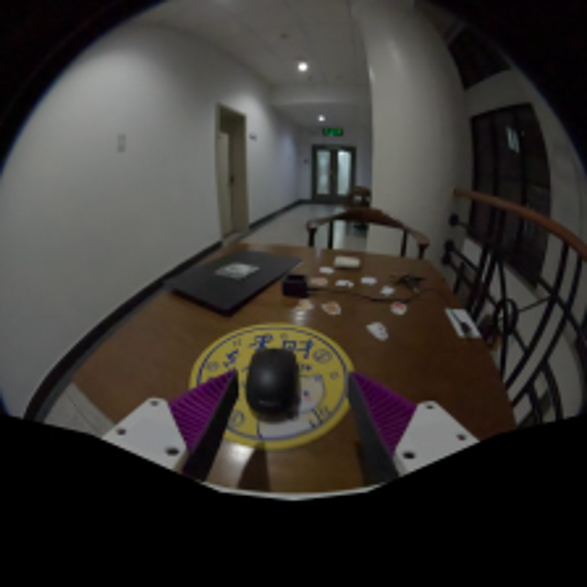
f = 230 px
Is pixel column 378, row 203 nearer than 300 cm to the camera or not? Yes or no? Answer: Yes.
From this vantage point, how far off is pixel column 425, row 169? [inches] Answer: Roughly 45.2 in.
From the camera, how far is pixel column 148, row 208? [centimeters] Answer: Roughly 170.6 cm.
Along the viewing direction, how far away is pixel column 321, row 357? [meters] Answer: Roughly 0.320 m.
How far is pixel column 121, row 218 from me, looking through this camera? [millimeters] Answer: Roughly 1432 mm.
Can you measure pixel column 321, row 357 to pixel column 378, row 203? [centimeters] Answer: Roughly 167.1 cm.
